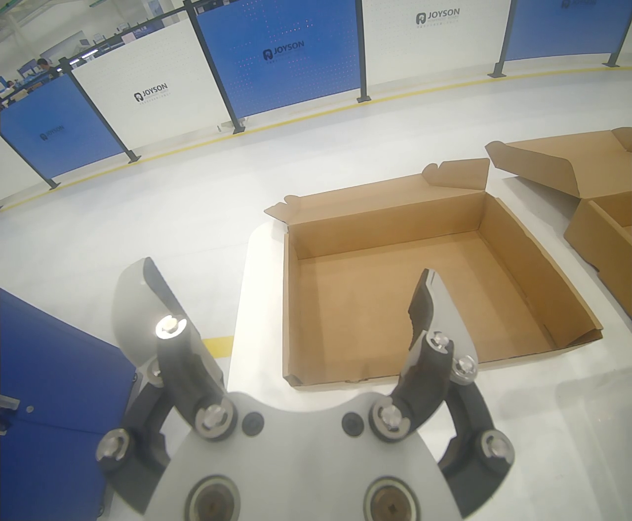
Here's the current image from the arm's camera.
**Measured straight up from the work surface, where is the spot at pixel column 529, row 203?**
Its height is 0.0 in.

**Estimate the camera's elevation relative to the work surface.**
The camera is at 12.3 in.

